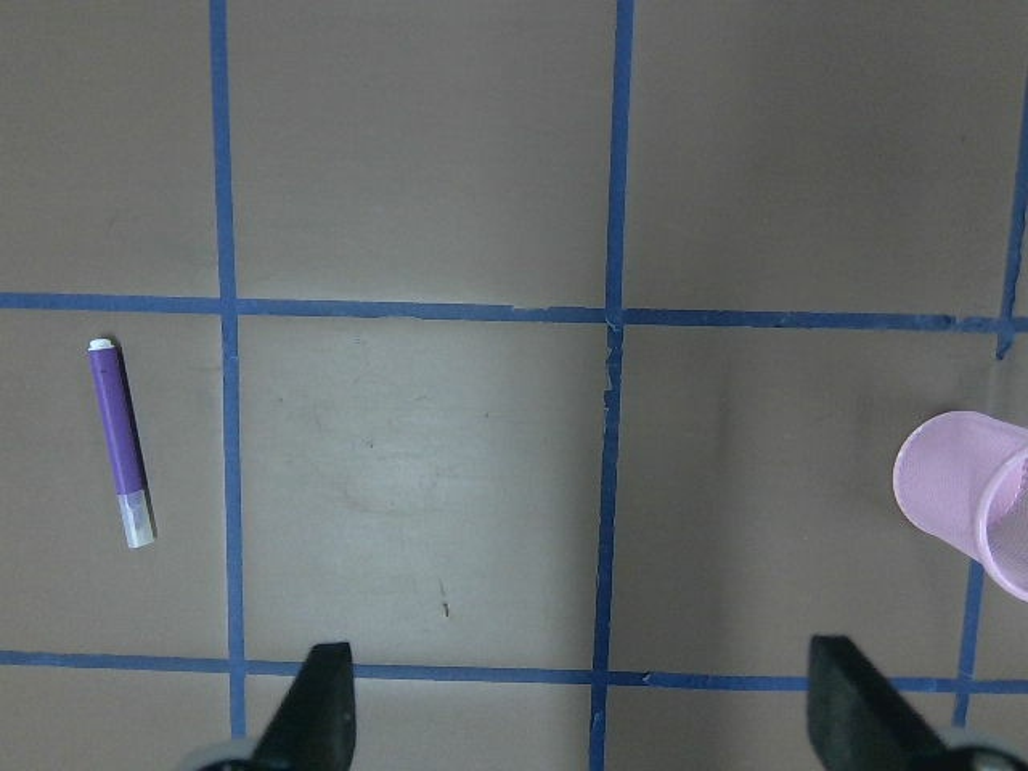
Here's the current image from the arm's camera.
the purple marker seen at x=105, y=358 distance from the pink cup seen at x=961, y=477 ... 501 millimeters
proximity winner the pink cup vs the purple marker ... the pink cup
